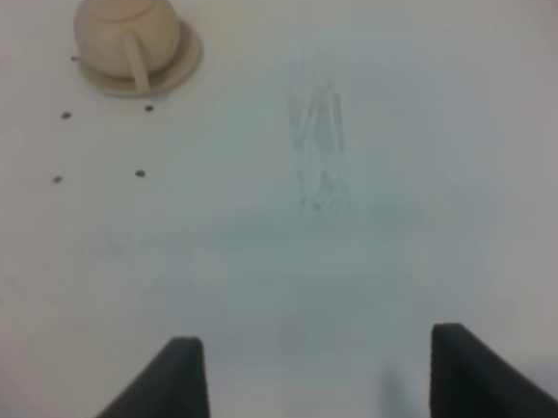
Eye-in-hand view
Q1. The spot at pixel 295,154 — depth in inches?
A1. 18.3 inches, roughly.

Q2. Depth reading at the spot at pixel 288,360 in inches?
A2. The camera is 14.6 inches from the spot at pixel 288,360.

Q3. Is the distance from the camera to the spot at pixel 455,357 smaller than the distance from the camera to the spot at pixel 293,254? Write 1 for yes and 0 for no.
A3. 1

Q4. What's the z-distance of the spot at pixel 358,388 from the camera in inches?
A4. 14.2 inches, roughly.

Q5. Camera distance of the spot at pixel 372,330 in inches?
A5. Depth: 14.9 inches.

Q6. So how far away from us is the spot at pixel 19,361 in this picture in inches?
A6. It's roughly 15.0 inches from the lens.

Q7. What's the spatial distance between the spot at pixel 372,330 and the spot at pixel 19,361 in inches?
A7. Approximately 8.9 inches.

